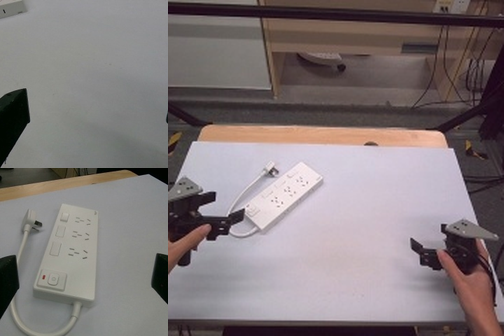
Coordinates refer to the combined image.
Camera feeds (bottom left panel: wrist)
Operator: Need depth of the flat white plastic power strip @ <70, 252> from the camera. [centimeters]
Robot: 25cm
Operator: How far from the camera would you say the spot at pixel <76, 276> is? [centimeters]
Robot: 22cm
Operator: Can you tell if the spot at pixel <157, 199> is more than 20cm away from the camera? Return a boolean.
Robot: true
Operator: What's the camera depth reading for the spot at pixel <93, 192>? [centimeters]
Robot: 45cm
